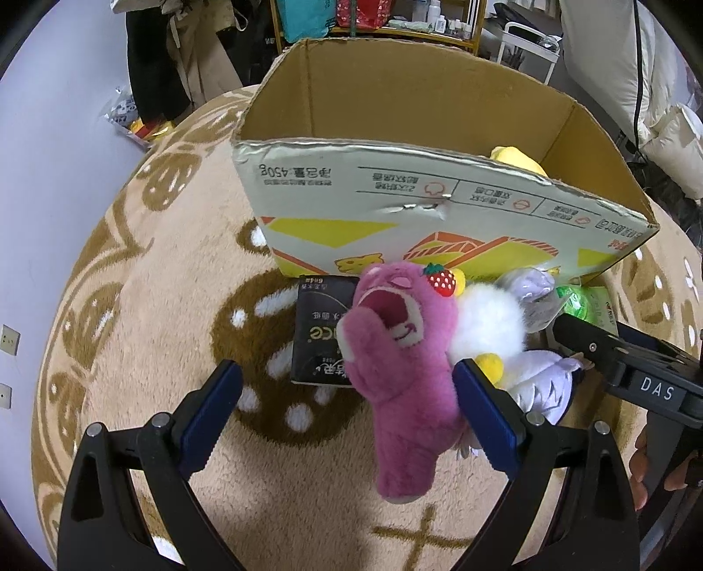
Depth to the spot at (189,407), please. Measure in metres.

I'd estimate 0.070 metres.

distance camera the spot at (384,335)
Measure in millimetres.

It's about 107 millimetres away.

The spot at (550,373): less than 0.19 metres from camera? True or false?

True.

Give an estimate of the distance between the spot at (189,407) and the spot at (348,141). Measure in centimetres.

~9.8 centimetres

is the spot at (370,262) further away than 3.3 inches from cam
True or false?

True.

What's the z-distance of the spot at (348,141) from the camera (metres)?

0.075 metres.

